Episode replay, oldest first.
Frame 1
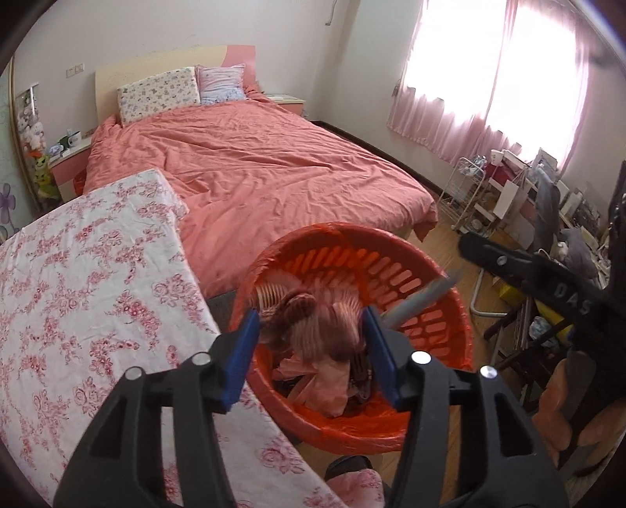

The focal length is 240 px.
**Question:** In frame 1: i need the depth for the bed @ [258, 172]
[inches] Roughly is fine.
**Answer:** 35 in

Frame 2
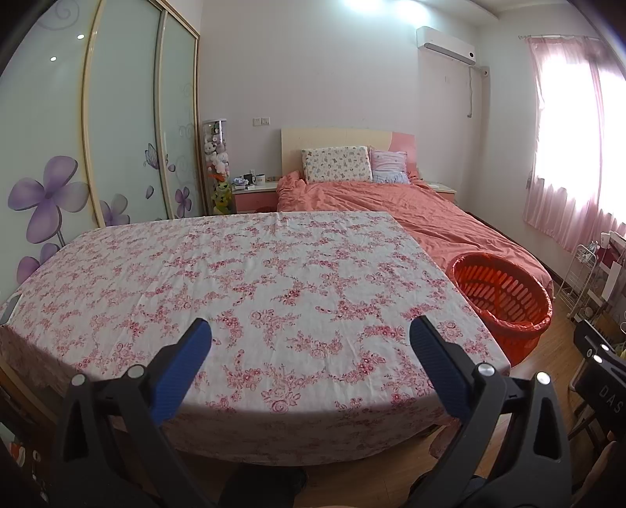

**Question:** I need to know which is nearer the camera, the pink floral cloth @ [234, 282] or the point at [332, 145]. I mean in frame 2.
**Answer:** the pink floral cloth @ [234, 282]

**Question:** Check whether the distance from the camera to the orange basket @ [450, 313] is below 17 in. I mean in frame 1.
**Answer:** yes

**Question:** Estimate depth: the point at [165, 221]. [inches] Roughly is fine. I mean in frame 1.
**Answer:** 10 in

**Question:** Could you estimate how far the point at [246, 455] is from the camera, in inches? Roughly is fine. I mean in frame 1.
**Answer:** 5 in

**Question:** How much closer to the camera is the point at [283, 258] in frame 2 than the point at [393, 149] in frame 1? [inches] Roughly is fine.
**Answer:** 73 in

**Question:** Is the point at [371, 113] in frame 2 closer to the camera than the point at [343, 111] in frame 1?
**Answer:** yes

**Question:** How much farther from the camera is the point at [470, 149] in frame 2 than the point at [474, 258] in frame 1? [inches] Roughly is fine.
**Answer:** 92 in

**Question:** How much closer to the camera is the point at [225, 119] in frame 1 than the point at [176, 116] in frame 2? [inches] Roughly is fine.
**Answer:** 9 in

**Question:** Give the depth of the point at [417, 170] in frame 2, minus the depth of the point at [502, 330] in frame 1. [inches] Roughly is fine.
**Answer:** 58 in

